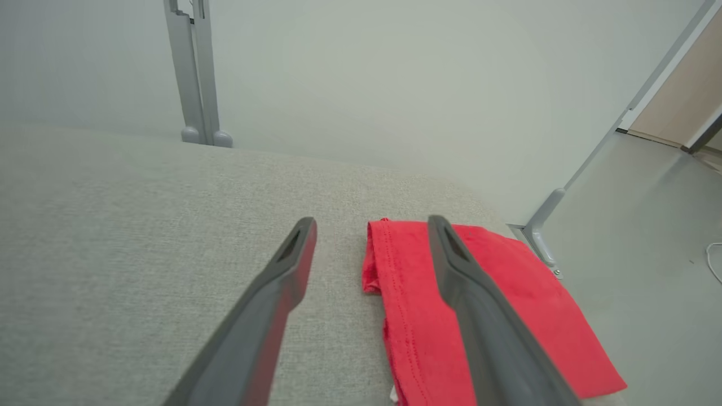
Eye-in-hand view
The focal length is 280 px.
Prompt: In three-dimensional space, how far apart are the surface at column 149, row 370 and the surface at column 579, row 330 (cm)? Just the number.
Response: 34.2

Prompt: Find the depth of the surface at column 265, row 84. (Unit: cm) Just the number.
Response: 58.4

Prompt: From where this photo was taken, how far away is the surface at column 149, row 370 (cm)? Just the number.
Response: 16.3

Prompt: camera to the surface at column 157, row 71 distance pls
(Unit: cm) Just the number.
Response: 55.2

